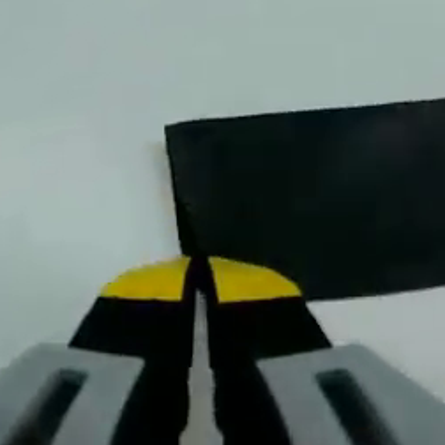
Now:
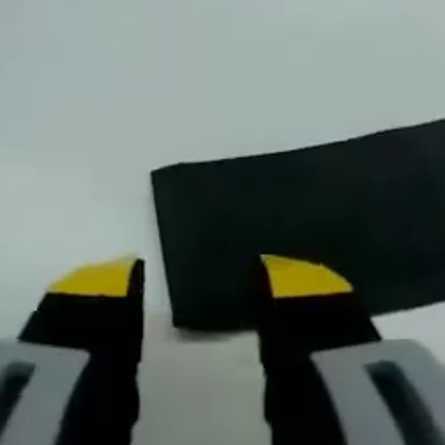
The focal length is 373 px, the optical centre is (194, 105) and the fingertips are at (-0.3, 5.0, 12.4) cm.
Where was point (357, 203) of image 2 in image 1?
[369, 175]
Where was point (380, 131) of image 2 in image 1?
[396, 102]
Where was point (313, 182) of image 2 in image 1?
[327, 149]
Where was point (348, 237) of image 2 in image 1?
[355, 211]
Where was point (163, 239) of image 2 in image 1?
[176, 194]
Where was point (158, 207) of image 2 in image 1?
[171, 162]
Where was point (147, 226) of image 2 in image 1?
[159, 184]
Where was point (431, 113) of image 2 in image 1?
out of view
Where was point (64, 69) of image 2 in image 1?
[73, 23]
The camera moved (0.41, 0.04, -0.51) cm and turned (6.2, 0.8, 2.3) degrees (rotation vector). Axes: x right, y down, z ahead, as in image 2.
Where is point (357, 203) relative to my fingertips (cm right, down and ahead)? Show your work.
Same point in image 1: (369, 175)
Lens distortion: noticeable, but triangulation still works here
Without the rotation = (369, 175) rotated by (-6.2, -0.8, -2.3) degrees = (371, 210)
Parallax in x = 371 - 357 = 14 px
Pixels from centre = 371 - 194 = 177 px
Depth = (focal length × move right - pixels from centre × move ahead) / parallax = (373 × 0.41 - 177 × (-0.51)) / 14 = (152.93 - (-90.27)) / 14 = 243.2 / 14 = 17.4 cm
Right of the camera ≈ 8.4 cm
Down from the camera ≈ 5.1 cm
Offset = (right, down, depth) - fingertips = (8.4, 5.1, 17.4) - (-0.3, 5.0, 12.4) = (8.7, 0.1, 5.0) cm
Would the fingertips close on that exact spot? no
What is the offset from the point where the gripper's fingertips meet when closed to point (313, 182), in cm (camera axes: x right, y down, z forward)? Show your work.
Same point in image 1: (327, 149)
Lens distortion: small
Without the rotation = (327, 149) rotated by (-6.2, -0.8, -2.3) degrees = (326, 185)
Parallax in x = 326 - 313 = 13 px
Pixels from centre = 326 - 194 = 132 px
Depth = (focal length × move right - pixels from centre × move ahead) / parallax = (373 × 0.41 - 132 × (-0.51)) / 13 = (152.93 - (-67.32)) / 13 = 220.25 / 13 = 16.9 cm
Right of the camera ≈ 5.7 cm
Down from the camera ≈ 3.7 cm
Offset = (right, down, depth) - fingertips = (5.7, 3.7, 16.9) - (-0.3, 5.0, 12.4) = (6.0, -1.3, 4.5) cm
Would the fingertips close on that exact spot? no
